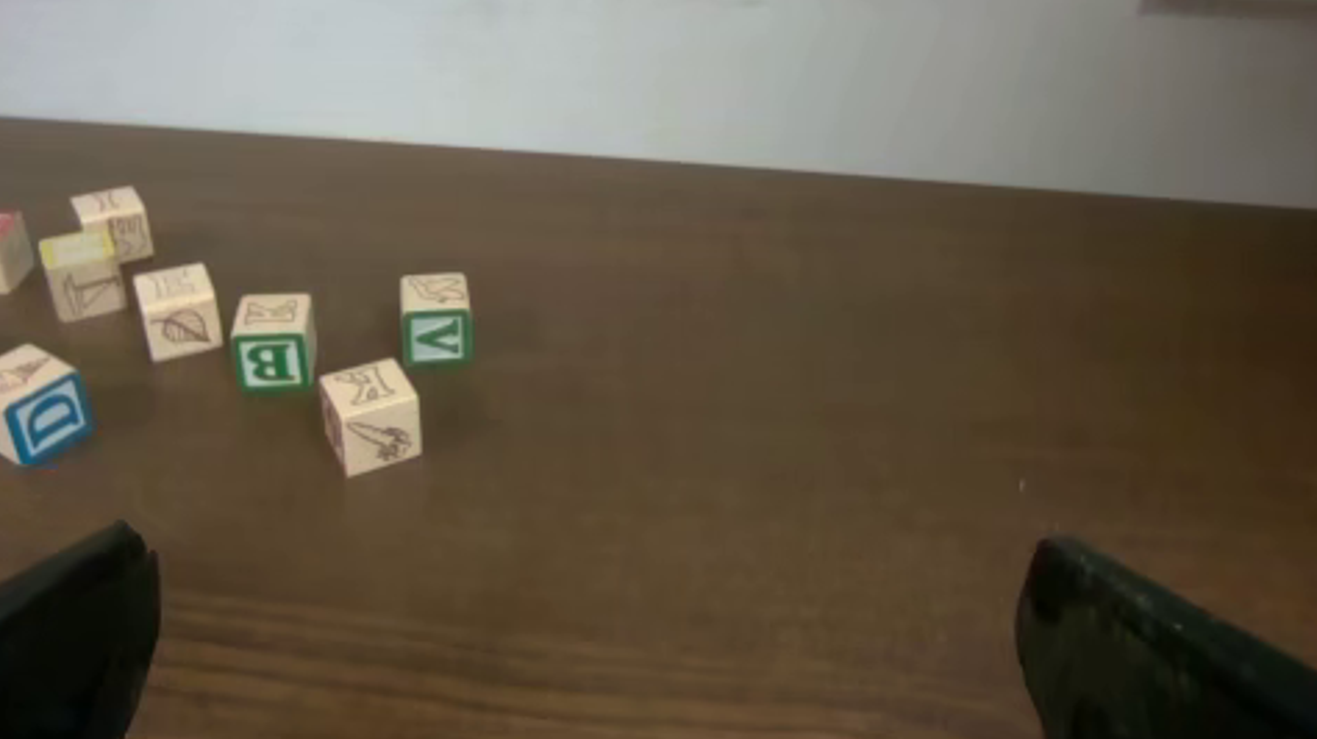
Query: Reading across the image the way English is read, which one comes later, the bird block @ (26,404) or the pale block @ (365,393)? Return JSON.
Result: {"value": "the pale block"}
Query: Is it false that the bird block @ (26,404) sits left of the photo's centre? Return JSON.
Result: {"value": "no"}
